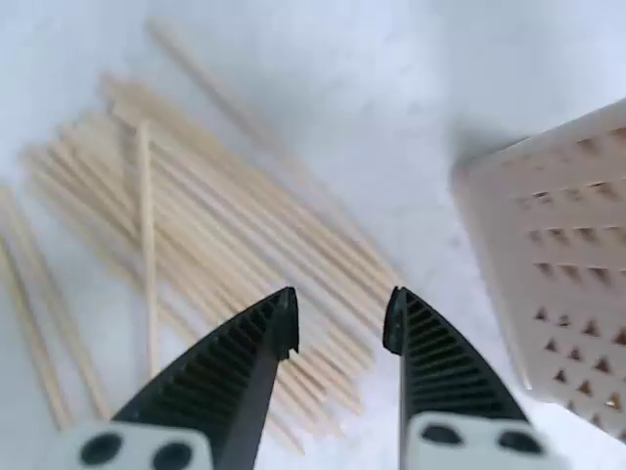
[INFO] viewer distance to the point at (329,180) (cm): 24.0
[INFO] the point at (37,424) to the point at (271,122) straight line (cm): 19.1
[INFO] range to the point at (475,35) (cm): 26.3
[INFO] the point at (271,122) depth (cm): 23.9
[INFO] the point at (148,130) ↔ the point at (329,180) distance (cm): 9.7
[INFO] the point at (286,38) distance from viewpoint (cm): 24.6
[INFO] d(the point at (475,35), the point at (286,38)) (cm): 11.3
